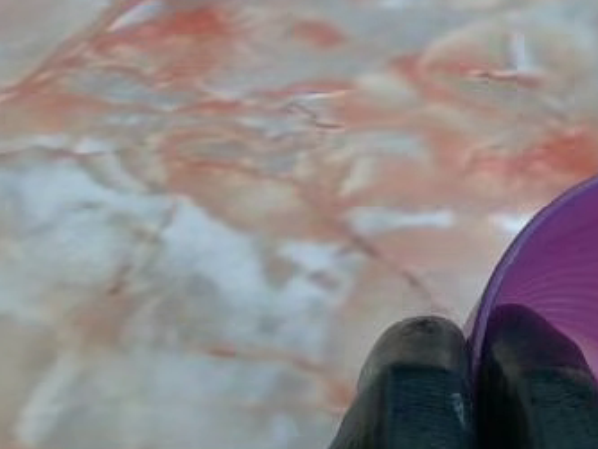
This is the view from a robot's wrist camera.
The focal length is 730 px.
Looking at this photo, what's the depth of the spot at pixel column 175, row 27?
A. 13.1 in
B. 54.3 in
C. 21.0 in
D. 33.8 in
A.
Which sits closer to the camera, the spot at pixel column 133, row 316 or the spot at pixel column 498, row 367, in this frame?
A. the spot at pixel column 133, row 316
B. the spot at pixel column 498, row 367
B.
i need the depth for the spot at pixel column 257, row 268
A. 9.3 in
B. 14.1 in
A.
